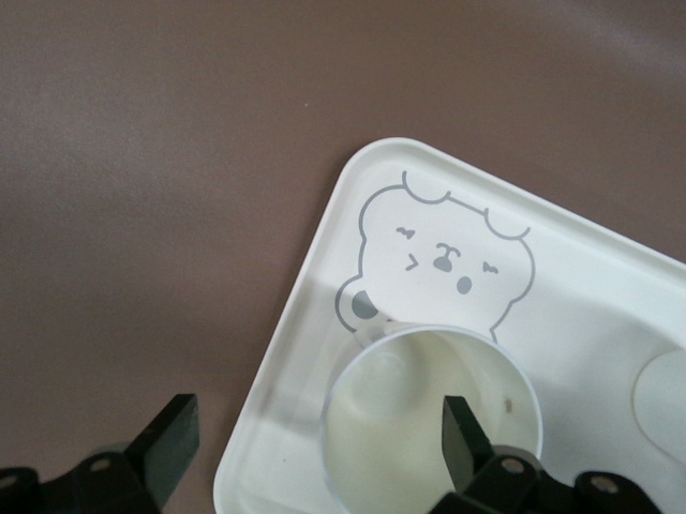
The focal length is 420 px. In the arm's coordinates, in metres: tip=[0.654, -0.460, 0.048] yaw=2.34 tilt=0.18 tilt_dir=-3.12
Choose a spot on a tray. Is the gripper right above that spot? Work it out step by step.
Tray: pixel (600, 277)
Going straight down, the gripper lands at: (319, 413)
Error right in the image: about 0.163 m
Error up in the image: about 0.053 m
Image right, in the arm's axes = (cos(yaw), sin(yaw)) = (cos(2.34), sin(2.34)) = (-0.696, 0.718)
Image up, in the arm's axes = (-sin(yaw), cos(yaw)) = (-0.718, -0.696)
Move = error right * image right + error up * image up = 0.163 * (-0.696, 0.718) + 0.053 * (-0.718, -0.696) = (-0.152, 0.080) m
Target = tip + move = (0.654, -0.460) + (-0.152, 0.080) = (0.502, -0.380) m
Distance to move = sqrt((-0.152)^2 + 0.080^2) = 0.172 m
Lined up (within 0.02 m)? 0.172 >= 0.02, so no
